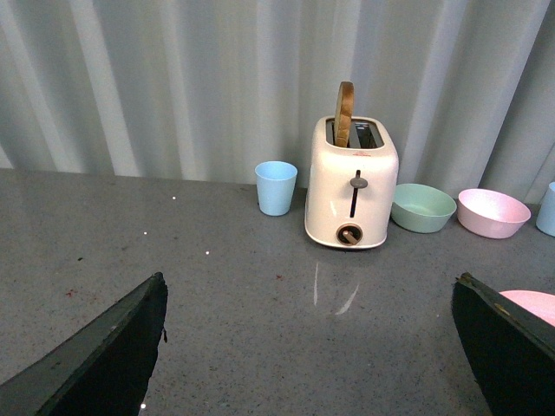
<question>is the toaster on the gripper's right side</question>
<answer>yep</answer>
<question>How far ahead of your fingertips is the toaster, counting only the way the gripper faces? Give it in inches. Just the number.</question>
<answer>14</answer>
